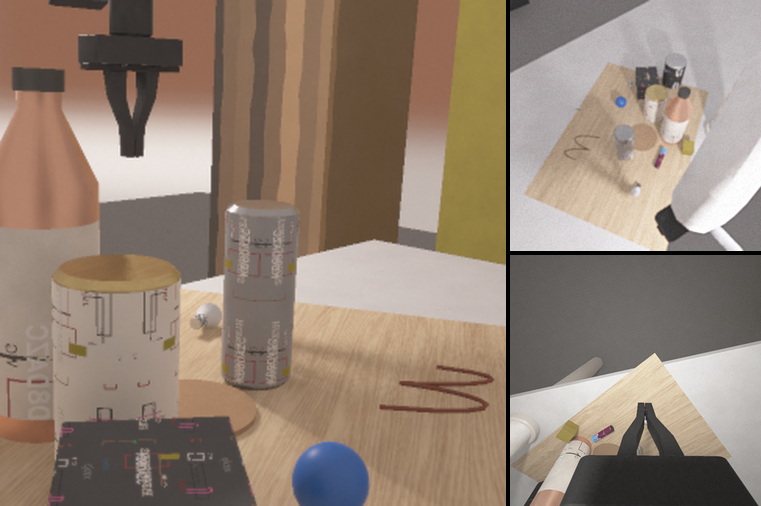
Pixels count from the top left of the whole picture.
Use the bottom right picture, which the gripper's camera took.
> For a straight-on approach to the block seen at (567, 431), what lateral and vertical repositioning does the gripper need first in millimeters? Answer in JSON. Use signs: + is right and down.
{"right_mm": -179, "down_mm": 140}
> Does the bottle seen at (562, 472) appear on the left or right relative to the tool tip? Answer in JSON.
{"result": "left"}
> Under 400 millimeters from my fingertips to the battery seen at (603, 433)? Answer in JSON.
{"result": true}
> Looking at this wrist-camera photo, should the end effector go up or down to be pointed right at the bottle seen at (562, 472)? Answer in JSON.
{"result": "down"}
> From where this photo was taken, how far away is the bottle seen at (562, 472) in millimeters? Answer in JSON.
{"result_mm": 276}
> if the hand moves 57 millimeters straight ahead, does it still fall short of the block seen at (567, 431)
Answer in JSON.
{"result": true}
